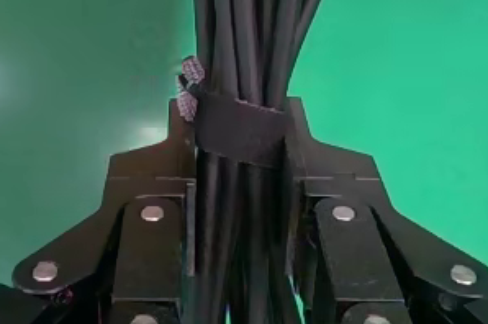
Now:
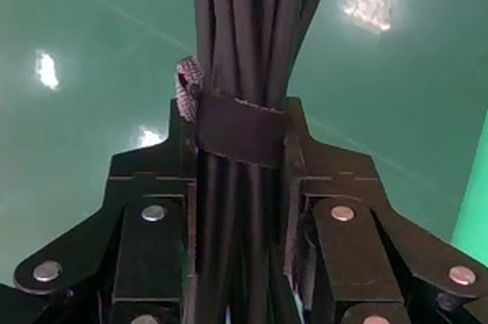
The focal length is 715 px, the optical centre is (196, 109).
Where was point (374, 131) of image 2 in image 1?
hidden
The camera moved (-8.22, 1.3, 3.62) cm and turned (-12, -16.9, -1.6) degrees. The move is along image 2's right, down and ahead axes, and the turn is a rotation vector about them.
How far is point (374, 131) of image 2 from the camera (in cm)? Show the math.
Match in image 1: hidden, so can't triangulate
Depth ~ 46.8 cm
